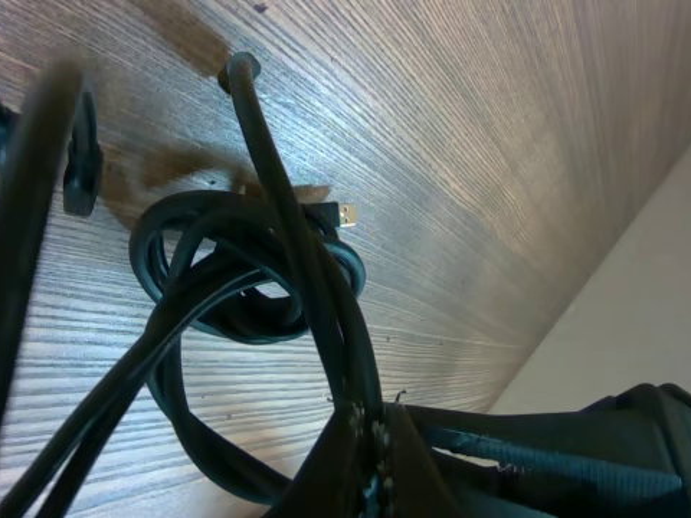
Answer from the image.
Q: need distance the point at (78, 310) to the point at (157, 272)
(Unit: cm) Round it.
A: 4 cm
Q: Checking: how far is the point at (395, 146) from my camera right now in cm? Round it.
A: The depth is 27 cm.
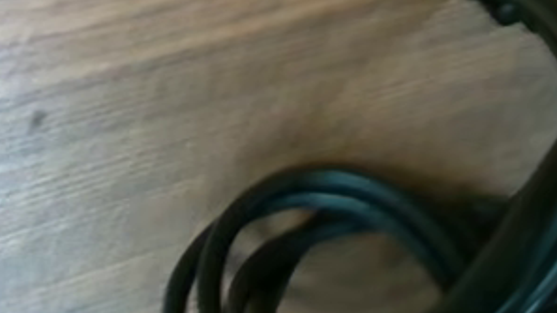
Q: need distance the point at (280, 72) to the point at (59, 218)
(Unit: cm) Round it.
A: 6 cm
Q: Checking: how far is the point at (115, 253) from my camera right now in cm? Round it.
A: The depth is 15 cm.
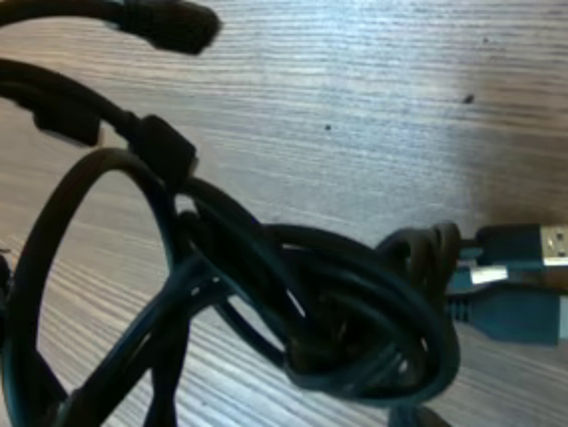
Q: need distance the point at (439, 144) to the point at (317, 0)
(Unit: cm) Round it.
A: 8 cm
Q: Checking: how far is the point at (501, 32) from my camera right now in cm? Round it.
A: The depth is 23 cm.
